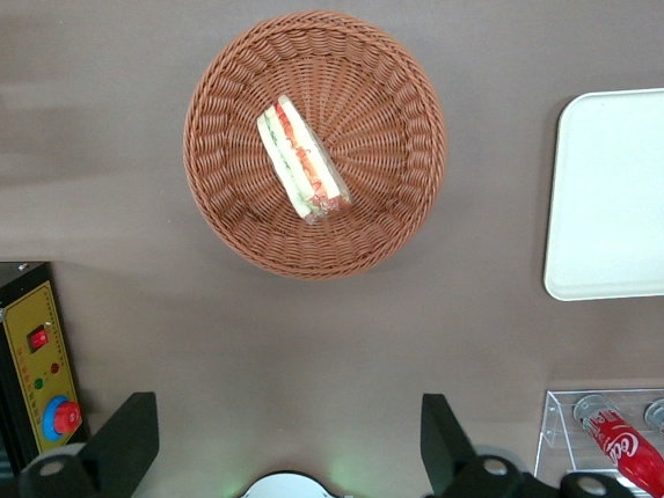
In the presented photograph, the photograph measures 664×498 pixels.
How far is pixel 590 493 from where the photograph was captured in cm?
9.2

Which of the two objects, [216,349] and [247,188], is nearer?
[247,188]

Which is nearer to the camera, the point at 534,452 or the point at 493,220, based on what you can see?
the point at 493,220

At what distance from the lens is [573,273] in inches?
23.80

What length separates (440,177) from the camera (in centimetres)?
50.7

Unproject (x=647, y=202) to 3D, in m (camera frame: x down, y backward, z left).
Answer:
(-0.060, -0.574, -0.401)

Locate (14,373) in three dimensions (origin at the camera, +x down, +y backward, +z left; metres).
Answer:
(0.148, -0.524, 0.378)

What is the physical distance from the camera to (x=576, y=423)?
2.217ft

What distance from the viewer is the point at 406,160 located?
0.544 metres

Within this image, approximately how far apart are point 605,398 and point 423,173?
0.448m

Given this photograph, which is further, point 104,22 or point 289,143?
point 104,22

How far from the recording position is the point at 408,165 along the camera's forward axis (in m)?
0.541

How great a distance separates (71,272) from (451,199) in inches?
20.35

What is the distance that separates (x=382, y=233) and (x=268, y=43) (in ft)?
0.815

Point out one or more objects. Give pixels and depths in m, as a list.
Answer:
- yellow panel [34, 366]: 0.556 m
- round reddish-brown wicker basket [393, 221]: 0.546 m
- cream rectangular tray [625, 192]: 0.570 m
- sandwich [301, 160]: 0.463 m

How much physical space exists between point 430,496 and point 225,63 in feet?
1.549

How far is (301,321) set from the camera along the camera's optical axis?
628 millimetres

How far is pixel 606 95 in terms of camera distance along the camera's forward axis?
1.750ft
